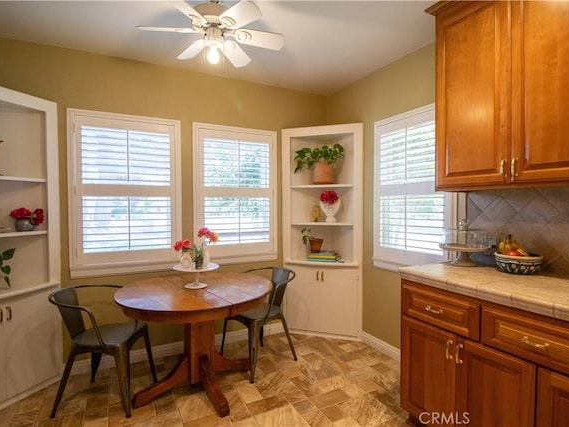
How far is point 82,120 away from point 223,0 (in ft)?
5.08

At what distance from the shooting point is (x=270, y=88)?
348cm

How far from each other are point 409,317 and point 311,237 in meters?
1.75

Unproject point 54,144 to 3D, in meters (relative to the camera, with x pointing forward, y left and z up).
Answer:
(2.58, 1.79, 0.54)

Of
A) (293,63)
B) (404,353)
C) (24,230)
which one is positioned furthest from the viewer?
(293,63)

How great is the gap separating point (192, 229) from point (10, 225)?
52.6 inches

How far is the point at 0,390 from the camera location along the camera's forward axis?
221 centimetres

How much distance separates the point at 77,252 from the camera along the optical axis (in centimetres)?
270

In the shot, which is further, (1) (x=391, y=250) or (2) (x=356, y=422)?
(1) (x=391, y=250)

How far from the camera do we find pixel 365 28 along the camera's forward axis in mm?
2333

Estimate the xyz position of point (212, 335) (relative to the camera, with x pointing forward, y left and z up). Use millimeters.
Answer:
(2461, 542, -922)

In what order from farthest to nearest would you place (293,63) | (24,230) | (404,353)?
(293,63) > (24,230) > (404,353)

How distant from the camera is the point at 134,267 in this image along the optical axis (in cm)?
290

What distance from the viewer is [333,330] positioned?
3.33 meters

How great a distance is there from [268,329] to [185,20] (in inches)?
115

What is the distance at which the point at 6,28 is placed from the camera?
2.38 meters

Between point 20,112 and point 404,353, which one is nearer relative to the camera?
point 404,353

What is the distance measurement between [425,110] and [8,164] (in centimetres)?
321

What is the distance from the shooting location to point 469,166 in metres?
1.90

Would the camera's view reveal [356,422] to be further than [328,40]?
No

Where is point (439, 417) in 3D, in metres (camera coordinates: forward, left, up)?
(1.74, -0.85, -1.12)

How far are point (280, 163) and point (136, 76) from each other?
1.56 metres

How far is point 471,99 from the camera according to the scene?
186cm
